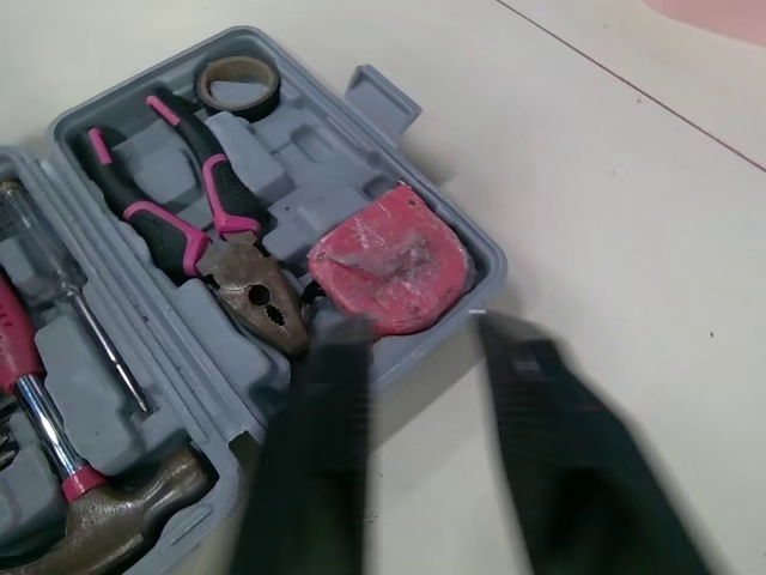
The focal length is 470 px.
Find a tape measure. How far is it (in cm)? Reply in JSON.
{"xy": [390, 270], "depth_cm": 18.7}
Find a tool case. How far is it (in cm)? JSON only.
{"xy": [323, 155], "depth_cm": 22.6}
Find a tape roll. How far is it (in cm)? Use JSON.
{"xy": [238, 82], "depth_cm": 24.5}
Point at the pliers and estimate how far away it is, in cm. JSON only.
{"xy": [248, 280], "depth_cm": 18.9}
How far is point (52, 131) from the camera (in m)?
0.215
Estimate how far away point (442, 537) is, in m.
0.156
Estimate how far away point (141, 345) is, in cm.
17.9
